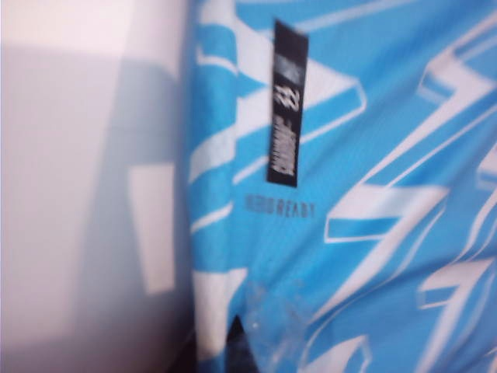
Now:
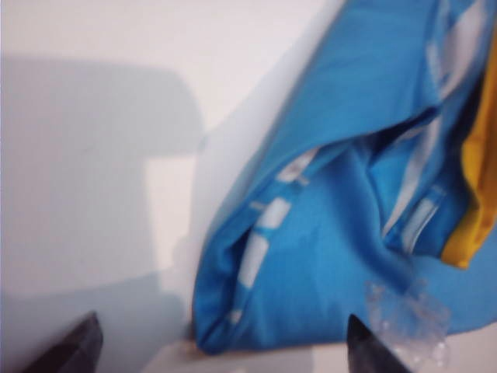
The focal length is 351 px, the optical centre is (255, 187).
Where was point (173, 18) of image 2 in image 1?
out of view
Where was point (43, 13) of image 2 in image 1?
out of view
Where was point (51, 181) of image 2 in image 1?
out of view
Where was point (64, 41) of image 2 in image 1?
out of view
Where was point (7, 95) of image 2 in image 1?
out of view
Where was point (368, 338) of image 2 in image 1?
on the gripper
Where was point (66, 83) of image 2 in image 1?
out of view
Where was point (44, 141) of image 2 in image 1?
out of view
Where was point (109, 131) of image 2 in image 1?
out of view
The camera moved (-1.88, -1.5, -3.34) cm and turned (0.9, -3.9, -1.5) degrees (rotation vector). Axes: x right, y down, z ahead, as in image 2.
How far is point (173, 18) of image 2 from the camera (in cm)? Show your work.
In image 1: out of view, so can't triangulate
Depth ≈ 11.5 cm
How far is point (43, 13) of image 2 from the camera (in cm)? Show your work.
In image 1: out of view, so can't triangulate
Depth ≈ 9.7 cm
